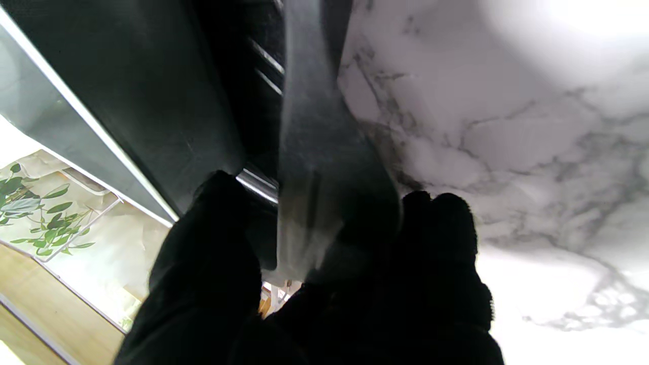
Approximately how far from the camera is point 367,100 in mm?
116

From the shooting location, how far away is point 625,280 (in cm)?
11.2

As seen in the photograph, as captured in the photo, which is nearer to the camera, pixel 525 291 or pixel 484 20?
pixel 484 20

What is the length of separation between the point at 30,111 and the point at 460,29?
350mm

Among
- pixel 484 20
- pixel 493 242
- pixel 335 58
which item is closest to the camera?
pixel 484 20

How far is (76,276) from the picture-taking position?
2.174 ft

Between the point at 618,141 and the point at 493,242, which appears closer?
the point at 618,141

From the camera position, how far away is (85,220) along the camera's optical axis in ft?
2.46

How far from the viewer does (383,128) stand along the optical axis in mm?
123

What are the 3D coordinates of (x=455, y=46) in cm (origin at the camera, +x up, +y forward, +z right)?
(4.6, 8.6, 4.3)

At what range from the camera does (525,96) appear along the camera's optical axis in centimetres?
8.6

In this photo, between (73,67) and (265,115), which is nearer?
(73,67)

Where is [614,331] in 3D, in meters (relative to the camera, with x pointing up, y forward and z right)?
(-0.069, 0.136, 0.150)

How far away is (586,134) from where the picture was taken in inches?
3.31

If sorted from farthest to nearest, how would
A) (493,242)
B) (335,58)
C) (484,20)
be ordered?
1. (493,242)
2. (335,58)
3. (484,20)

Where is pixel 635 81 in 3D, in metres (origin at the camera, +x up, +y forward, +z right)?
(0.029, 0.070, 0.082)

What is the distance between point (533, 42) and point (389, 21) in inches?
1.65

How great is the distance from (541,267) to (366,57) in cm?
12.8

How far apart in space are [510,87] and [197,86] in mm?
119

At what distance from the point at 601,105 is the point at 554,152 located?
1.9cm

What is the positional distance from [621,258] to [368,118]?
0.12 metres

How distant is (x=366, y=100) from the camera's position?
0.383 feet

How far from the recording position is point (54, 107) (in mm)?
255
